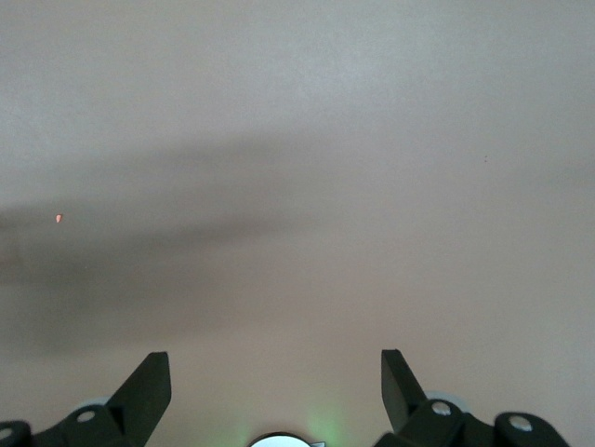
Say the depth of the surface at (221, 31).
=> 46.9 centimeters
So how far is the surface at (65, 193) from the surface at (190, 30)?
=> 29.6 centimeters
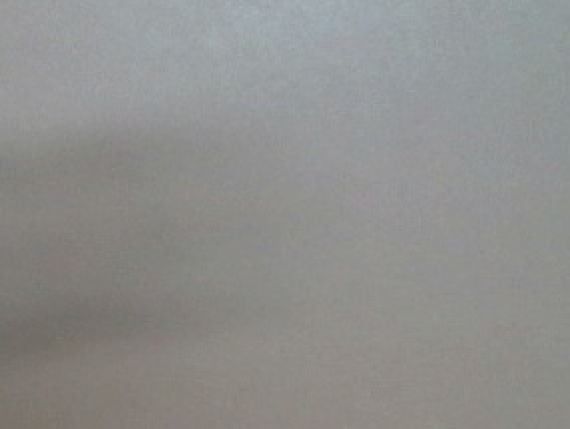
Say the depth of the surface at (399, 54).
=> 53.7 centimeters
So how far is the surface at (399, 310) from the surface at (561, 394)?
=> 14.5 centimeters
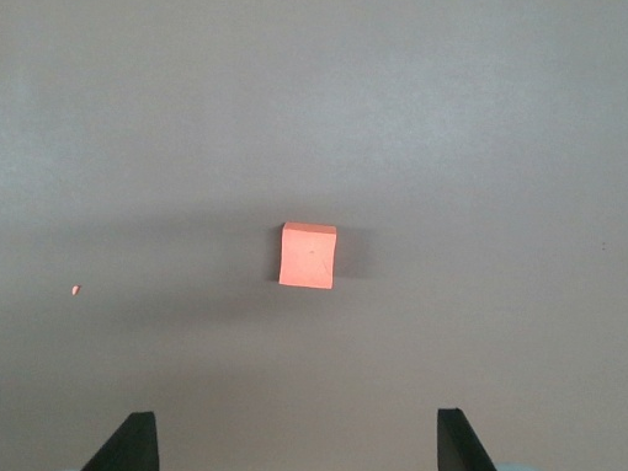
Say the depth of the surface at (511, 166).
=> 55.6 centimeters
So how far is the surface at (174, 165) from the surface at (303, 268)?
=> 20.0 centimeters
